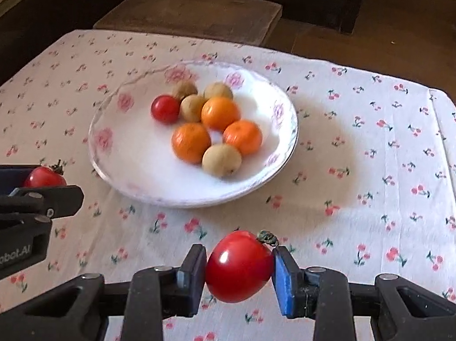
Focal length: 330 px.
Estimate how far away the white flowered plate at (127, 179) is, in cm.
28.6
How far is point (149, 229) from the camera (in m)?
0.25
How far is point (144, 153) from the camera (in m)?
0.29
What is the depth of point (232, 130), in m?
0.28
